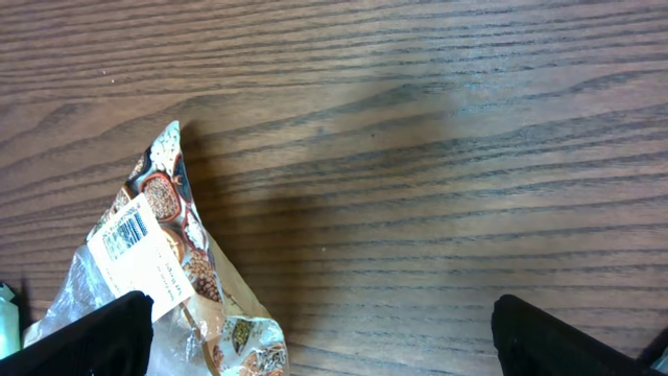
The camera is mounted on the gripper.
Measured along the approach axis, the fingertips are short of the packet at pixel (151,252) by 4.3 centimeters.
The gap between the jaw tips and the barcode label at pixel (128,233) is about 9.9 centimeters.
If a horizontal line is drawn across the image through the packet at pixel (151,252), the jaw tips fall below it.
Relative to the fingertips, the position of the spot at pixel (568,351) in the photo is lower.
